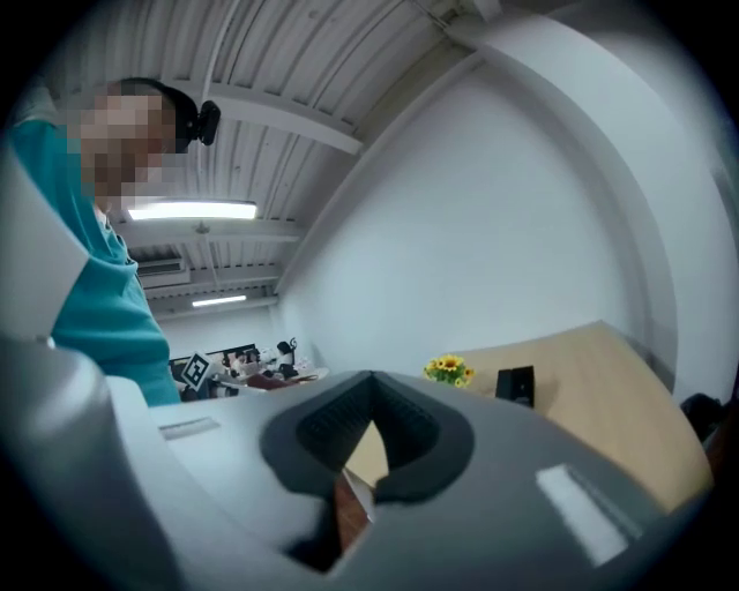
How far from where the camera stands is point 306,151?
4.945 ft

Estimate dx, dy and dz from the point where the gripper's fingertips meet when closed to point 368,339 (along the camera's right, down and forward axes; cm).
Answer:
(-1.0, 46.0, 169.7)

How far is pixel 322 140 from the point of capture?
1179 millimetres

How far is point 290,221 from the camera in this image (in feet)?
8.367

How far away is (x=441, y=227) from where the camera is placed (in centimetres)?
106.5

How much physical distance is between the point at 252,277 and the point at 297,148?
311.0 cm

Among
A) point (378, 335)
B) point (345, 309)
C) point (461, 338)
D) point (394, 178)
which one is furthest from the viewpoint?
point (345, 309)

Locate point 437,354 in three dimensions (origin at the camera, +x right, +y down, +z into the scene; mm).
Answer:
(501, 480, 1227)

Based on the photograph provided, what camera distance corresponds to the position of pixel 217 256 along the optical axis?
8.911ft

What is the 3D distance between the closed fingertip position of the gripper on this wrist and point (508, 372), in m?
0.567

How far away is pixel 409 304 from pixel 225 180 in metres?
2.363

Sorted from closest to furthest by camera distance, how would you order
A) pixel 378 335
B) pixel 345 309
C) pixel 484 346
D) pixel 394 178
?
pixel 484 346, pixel 394 178, pixel 378 335, pixel 345 309

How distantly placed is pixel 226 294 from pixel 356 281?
4759mm

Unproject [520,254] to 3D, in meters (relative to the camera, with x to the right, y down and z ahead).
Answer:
(0.790, -0.195, 0.747)

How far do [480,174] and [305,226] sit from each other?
232.0 cm

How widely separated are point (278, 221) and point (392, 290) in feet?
7.040

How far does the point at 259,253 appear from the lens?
3.242 m

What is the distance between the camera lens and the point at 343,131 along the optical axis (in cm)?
129.2

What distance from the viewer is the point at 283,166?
156.3 centimetres

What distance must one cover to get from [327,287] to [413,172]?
5.571 feet

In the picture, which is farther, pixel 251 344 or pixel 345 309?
pixel 251 344

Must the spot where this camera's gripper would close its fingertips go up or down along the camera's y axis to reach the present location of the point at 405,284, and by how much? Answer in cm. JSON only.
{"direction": "up", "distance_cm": 10.7}

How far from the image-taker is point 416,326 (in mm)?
1336

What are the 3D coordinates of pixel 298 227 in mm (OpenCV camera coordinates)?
(-1157, -1021, 2598)

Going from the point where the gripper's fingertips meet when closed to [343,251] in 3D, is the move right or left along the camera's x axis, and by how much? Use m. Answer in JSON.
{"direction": "left", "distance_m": 0.296}

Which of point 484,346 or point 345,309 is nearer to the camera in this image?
point 484,346

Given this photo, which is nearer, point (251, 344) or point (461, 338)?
point (461, 338)
